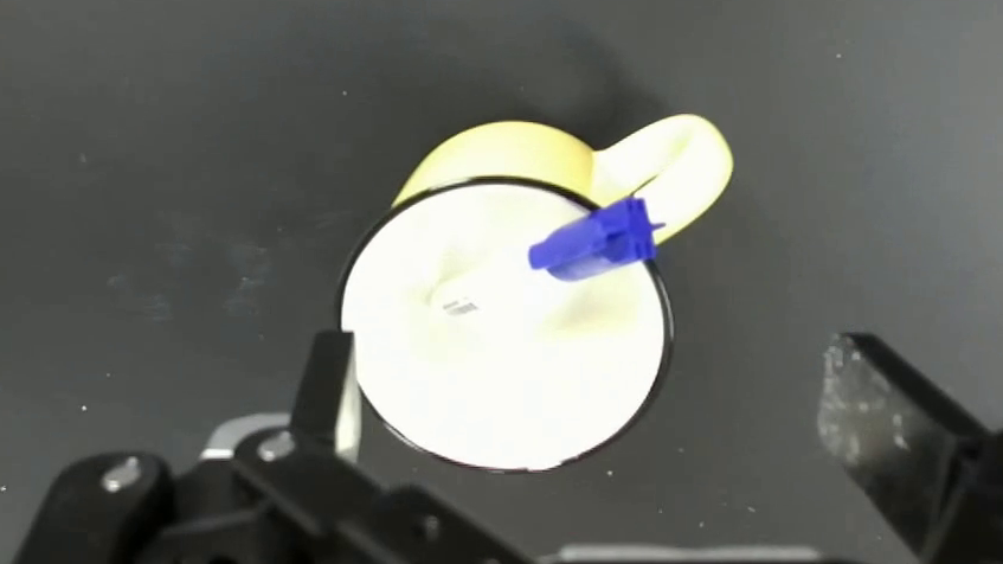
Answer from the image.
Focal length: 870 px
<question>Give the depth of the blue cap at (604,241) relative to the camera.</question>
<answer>The depth is 212 millimetres.</answer>
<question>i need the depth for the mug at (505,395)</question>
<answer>Roughly 258 millimetres from the viewpoint.</answer>
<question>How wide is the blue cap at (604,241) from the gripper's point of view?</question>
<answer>Roughly 14 millimetres.</answer>
